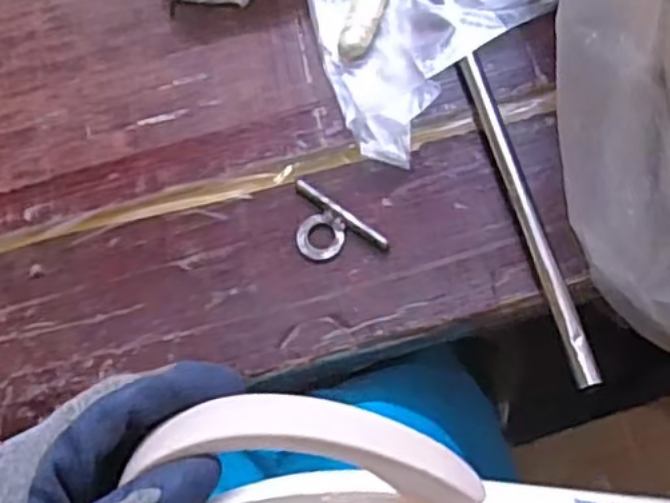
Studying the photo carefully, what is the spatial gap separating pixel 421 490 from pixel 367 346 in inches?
6.15

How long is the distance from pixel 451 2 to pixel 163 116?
216 mm

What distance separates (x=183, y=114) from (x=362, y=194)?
0.140 metres

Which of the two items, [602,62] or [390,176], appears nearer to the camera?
[602,62]

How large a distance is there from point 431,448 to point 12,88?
0.408 m

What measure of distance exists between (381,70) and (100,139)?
19.8cm

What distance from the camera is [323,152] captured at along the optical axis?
0.511 metres

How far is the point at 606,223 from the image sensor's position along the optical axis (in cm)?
41.0

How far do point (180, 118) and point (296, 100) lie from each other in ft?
0.265

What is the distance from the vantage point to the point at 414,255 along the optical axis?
48.0cm

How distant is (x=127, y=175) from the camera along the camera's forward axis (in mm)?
527

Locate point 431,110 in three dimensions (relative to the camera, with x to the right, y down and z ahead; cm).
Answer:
(6.6, -9.7, 51.6)

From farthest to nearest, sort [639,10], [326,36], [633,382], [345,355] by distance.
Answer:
[633,382] > [326,36] > [345,355] > [639,10]

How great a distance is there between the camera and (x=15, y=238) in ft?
1.724

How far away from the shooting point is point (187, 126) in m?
0.532

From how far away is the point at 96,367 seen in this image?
19.29 inches

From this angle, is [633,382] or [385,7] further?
[633,382]

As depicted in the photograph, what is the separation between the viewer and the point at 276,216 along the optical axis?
501 millimetres

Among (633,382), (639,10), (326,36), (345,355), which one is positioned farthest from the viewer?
(633,382)

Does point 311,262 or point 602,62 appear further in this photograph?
point 311,262

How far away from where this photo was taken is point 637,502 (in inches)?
14.61

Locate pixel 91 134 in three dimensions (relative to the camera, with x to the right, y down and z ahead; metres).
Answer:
(-0.167, -0.082, 0.538)

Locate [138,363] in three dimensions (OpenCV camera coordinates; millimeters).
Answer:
(-119, 67, 488)
